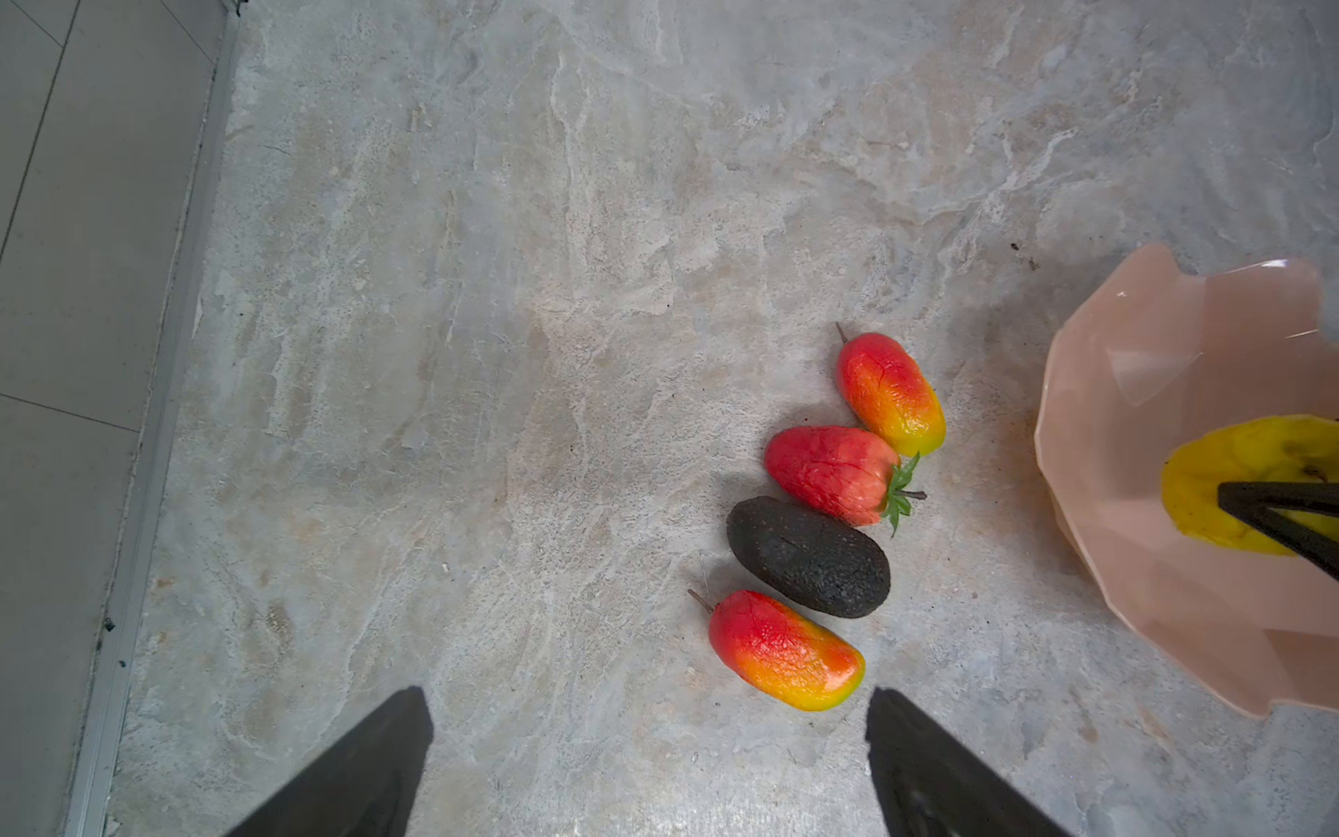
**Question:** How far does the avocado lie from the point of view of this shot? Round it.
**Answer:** About 10 inches.

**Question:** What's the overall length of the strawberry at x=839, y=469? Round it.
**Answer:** About 4 inches.

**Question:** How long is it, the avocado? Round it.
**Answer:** About 4 inches.

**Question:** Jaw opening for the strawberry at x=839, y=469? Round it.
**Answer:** About 2 inches.

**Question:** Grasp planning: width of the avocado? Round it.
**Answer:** About 2 inches.

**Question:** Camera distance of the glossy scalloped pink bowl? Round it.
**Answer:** About 13 inches.

